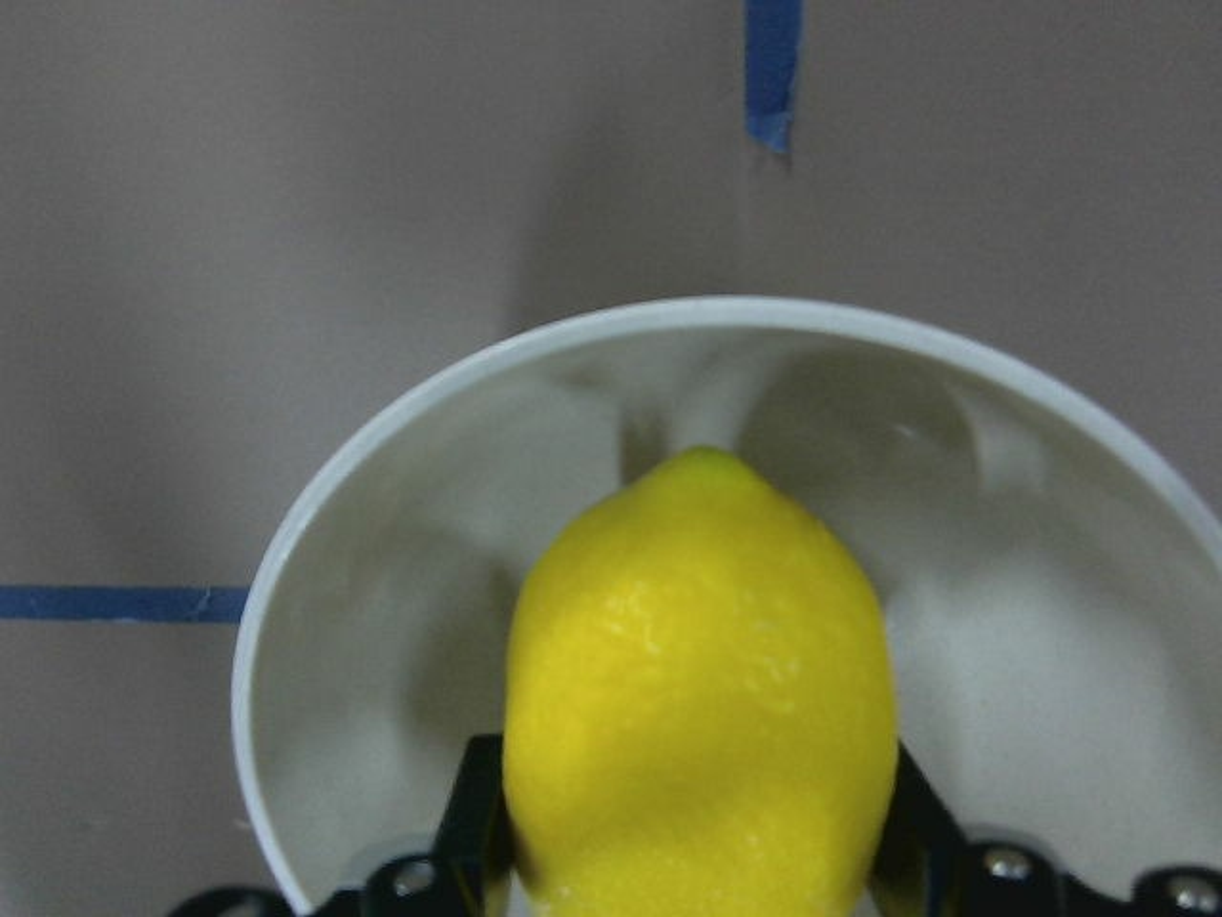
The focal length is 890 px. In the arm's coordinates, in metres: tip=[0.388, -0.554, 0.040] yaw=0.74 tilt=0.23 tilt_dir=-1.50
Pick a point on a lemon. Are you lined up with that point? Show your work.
Lemon: at (701, 744)
Going straight down, the gripper lands at: (695, 650)
Offset right in the image ≈ 0.005 m
Offset up in the image ≈ 0.028 m (measured parallel to the ground, though from here the point appears below the landing spot)
Image right, in the arm's axes = (cos(yaw), sin(yaw)) = (cos(0.74), sin(0.74)) = (0.738, 0.674)
Image up, in the arm's axes = (-sin(yaw), cos(yaw)) = (-0.674, 0.738)
Move = offset right · image right + offset up · image up = 0.005 · (0.738, 0.674) + 0.028 · (-0.674, 0.738) = (-0.015, 0.024) m
Goal = tip + move = (0.388, -0.554) + (-0.015, 0.024) = (0.373, -0.530) m
Distance to move = √((-0.015)² + 0.024²) = 0.028 m
Lined up (within 0.02 m)? 0.028 ≥ 0.02, so no
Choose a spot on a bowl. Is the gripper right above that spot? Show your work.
Bowl: at (1037, 553)
Going straight down, the gripper lands at: (695, 650)
Offset right in the image ≈ 0.064 m
Offset up in the image ≈ 0.036 m
Image right, in the arm's axes = (cos(yaw), sin(yaw)) = (cos(0.74), sin(0.74)) = (0.738, 0.674)
Image up, in the arm's axes = (-sin(yaw), cos(yaw)) = (-0.674, 0.738)
Move = offset right · image right + offset up · image up = 0.064 · (0.738, 0.674) + 0.036 · (-0.674, 0.738) = (0.023, 0.070) m
Goal = tip + move = (0.388, -0.554) + (0.023, 0.070) = (0.411, -0.484) m
Distance to move = √(0.023² + 0.070²) = 0.074 m
Lined up (within 0.02 m)? 0.074 ≥ 0.02, so no
